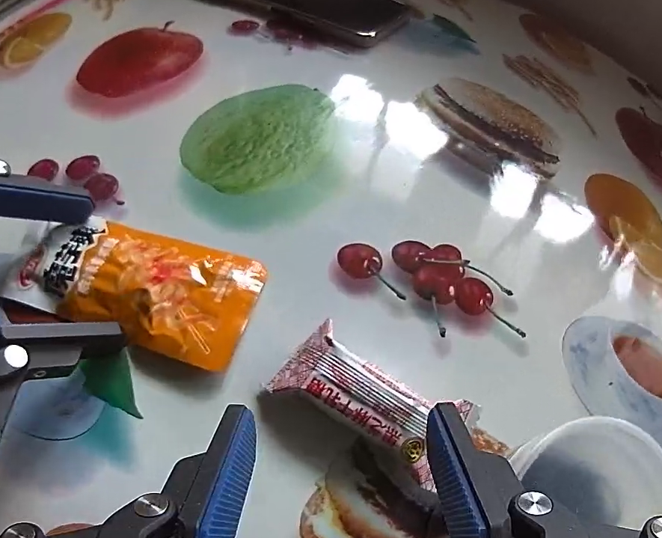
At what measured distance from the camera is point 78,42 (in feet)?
0.90

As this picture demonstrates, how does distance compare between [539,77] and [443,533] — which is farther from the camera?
[539,77]

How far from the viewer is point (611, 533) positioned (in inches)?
2.65

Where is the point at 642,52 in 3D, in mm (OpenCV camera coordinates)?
(309, -223, 346)

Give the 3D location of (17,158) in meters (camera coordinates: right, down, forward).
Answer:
(-0.178, -0.066, 0.213)

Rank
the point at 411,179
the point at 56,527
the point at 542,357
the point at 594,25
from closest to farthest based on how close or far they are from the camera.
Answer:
the point at 56,527 < the point at 542,357 < the point at 411,179 < the point at 594,25

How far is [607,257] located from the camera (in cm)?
21.7

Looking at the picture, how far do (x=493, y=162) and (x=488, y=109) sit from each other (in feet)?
0.16

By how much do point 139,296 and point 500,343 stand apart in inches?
5.83

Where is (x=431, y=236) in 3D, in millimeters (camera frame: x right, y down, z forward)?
(46, -15, 209)

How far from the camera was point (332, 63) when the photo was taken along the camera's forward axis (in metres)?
0.27

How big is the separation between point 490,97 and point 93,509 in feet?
1.01

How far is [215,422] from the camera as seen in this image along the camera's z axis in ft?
0.51

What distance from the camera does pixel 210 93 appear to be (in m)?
0.25

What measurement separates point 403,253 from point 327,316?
4.7 cm

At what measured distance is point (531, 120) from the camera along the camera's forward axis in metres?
0.27

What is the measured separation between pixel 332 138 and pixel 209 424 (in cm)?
15.5

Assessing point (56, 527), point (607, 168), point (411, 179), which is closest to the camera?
point (56, 527)

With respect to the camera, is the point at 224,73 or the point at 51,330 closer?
the point at 51,330

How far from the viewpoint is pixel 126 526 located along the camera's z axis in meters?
0.07

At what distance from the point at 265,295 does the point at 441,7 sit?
0.30m

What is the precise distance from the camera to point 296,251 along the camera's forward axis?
0.648 feet

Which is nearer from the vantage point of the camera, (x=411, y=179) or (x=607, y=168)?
(x=411, y=179)
